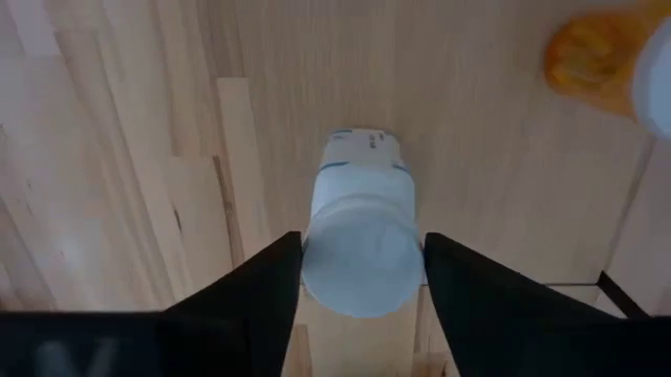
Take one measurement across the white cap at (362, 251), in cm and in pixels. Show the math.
True size ≈ 3.8 cm
Edge pixels: (362, 196), (362, 316)
Apparent size = 316 - 196 = 120 px
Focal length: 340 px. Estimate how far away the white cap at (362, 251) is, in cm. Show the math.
Depth = focal length × true size / apparent size = 340 × 3.8 / 120 = 10.8 cm
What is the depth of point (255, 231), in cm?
25.5
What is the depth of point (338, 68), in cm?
16.1
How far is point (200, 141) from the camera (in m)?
0.227
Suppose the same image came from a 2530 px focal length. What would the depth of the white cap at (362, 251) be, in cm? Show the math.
Depth = focal length × true size / apparent size = 2530 × 3.8 / 120 = 80.1 cm
